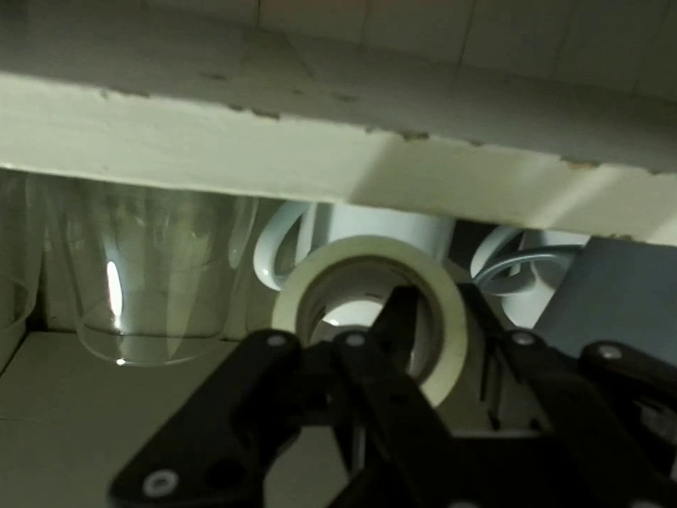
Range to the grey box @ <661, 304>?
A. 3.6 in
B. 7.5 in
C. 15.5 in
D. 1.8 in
B.
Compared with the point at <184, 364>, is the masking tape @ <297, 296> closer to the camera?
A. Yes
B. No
A.
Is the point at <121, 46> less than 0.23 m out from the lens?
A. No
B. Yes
B.
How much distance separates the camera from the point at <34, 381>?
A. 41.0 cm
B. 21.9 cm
A.
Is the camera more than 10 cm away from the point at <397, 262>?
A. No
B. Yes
B.
